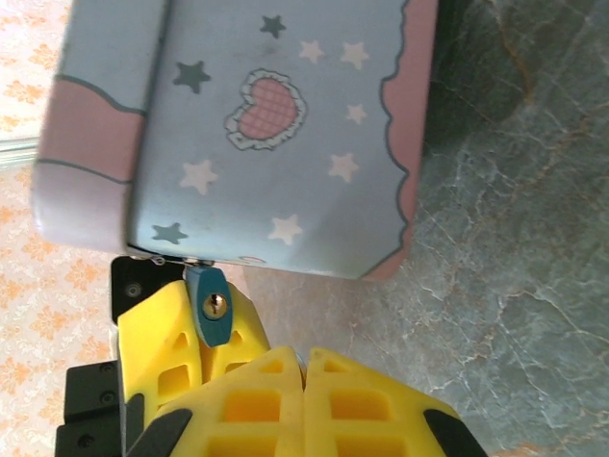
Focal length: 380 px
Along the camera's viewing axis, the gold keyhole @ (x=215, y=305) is 12.9 cm out.
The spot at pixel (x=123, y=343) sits 13.3 cm from the camera.
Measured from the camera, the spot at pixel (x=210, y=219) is 7.6 cm away.
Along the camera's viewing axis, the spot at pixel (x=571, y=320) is 9.8 cm out.
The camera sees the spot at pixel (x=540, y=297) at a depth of 10.6 cm.
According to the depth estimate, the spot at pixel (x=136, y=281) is 21.0 cm from the camera.
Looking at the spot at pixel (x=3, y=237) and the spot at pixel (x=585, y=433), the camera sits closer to the spot at pixel (x=585, y=433).
